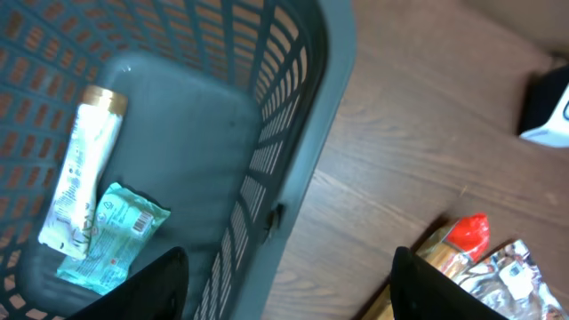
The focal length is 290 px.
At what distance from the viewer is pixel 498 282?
1.523ft

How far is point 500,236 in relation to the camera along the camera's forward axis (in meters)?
0.49

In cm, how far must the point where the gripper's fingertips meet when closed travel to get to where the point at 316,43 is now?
14.2

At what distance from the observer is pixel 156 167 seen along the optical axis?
39.8 centimetres

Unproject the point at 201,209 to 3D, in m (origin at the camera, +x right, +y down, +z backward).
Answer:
(-0.118, 0.068, -0.404)

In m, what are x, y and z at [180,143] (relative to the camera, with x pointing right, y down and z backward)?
(-0.147, -0.024, -0.404)

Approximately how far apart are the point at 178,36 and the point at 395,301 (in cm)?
32.7

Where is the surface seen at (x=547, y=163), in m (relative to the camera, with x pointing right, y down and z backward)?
(0.463, 0.004, -0.506)

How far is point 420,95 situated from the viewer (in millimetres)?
482

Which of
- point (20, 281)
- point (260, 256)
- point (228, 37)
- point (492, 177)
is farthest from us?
point (492, 177)

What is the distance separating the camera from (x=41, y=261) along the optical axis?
37.3cm

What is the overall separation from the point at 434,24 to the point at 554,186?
0.36 m

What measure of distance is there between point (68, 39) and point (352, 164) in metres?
0.40

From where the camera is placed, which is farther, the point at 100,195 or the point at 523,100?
the point at 523,100

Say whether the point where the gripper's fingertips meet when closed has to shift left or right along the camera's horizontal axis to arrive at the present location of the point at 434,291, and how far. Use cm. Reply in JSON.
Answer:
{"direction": "right", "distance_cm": 3.5}

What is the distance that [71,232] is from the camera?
0.35m

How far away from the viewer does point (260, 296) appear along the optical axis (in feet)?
0.54

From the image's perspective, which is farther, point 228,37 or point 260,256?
point 228,37

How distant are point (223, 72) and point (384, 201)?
0.32 metres

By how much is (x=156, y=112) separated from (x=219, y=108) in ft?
0.28

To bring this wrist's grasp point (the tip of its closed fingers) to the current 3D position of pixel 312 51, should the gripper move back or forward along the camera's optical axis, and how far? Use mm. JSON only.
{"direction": "forward", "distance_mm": 96}

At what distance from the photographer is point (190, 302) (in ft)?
1.29

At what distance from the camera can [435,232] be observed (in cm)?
45.7

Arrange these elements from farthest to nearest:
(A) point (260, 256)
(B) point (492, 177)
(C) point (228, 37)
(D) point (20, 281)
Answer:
(B) point (492, 177)
(D) point (20, 281)
(C) point (228, 37)
(A) point (260, 256)

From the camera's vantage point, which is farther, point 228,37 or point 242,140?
point 242,140

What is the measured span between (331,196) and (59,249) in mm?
375

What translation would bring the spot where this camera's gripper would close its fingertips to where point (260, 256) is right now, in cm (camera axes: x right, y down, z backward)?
(-1.3, 2.2, -7.2)
